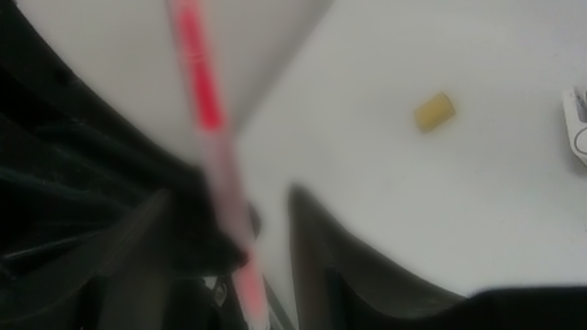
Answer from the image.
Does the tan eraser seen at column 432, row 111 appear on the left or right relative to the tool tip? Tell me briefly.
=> Right.
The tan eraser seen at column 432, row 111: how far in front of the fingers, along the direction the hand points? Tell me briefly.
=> The tan eraser seen at column 432, row 111: 22.7 centimeters.
